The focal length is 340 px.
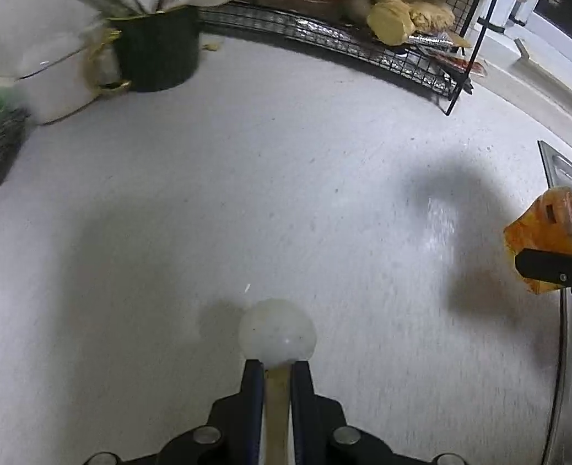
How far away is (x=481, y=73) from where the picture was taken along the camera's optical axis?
28.3 centimetres

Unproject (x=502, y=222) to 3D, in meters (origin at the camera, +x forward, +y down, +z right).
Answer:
(0.248, -0.015, 0.186)

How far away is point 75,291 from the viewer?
0.584ft

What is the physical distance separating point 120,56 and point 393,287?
29.2 centimetres

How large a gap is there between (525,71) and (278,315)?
0.475 meters

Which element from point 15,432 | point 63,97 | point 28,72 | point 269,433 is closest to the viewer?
point 269,433

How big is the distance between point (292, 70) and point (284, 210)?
0.603 feet

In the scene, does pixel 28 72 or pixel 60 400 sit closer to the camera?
pixel 60 400

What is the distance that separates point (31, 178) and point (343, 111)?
278mm

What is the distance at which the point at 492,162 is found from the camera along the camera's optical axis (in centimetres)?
29.0

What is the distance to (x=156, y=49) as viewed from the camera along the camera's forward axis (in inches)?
9.73

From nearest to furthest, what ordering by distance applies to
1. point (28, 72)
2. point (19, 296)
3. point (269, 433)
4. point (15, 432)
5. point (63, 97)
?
point (269, 433)
point (15, 432)
point (19, 296)
point (28, 72)
point (63, 97)

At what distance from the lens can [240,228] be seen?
0.213 metres

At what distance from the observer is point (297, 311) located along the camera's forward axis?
0.129m

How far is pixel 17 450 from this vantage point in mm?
119

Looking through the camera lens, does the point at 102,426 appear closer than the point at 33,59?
Yes

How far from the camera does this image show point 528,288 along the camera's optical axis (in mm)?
217

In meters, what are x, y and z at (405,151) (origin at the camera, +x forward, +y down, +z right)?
(0.273, -0.072, 0.102)

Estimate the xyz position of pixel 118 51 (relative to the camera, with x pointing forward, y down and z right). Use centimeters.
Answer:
(24.0, -16.6, -14.3)

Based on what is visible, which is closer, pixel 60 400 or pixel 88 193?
pixel 60 400

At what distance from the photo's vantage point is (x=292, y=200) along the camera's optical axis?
0.229 metres

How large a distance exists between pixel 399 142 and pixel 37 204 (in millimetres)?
303

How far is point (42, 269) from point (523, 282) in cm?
35.7
